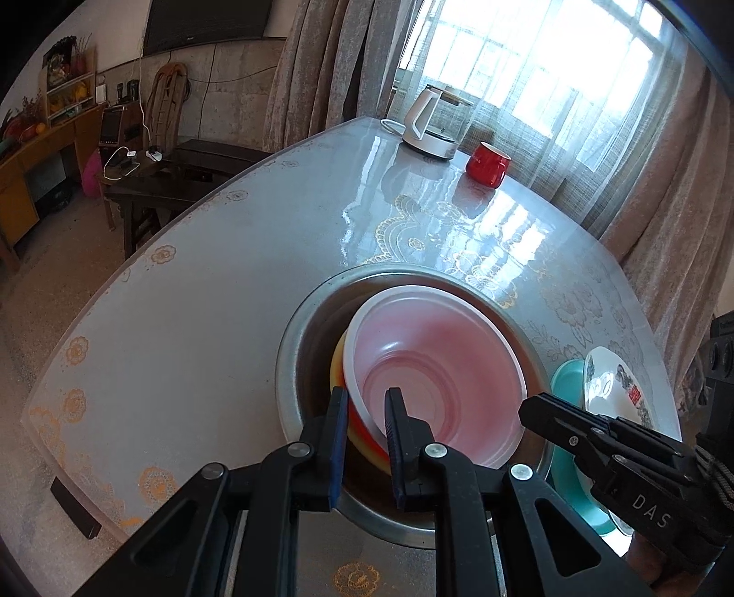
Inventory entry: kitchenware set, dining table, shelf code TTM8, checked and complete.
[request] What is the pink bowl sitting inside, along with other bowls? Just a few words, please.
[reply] A round metal basin
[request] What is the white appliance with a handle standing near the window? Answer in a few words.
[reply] An electric kettle
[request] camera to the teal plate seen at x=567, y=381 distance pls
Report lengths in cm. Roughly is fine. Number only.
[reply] 24
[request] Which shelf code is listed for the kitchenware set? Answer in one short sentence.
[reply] The shelf code listed is TTM8.
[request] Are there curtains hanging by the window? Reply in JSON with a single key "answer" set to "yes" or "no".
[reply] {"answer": "yes"}
